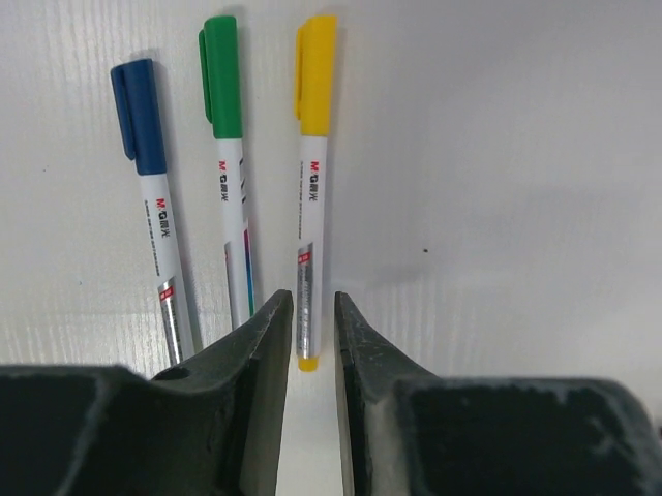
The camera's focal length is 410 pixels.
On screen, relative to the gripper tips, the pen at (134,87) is higher.
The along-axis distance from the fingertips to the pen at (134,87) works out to 0.05 meters.
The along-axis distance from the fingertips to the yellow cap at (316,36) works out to 0.07 meters.
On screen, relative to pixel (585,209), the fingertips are lower.
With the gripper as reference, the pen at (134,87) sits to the left.
